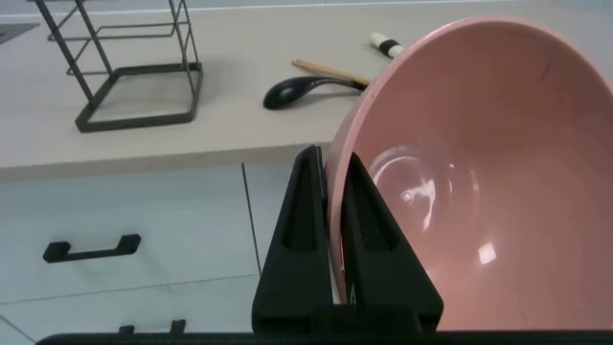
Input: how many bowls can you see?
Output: there's just one bowl.
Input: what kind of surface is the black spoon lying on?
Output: a light-colored countertop
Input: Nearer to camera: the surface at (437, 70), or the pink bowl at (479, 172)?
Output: the surface at (437, 70)
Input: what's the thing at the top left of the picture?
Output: it's a dark wire rack.
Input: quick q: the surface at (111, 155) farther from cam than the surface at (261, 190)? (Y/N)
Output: N
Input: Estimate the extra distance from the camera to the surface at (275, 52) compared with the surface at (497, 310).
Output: ~36.0 cm
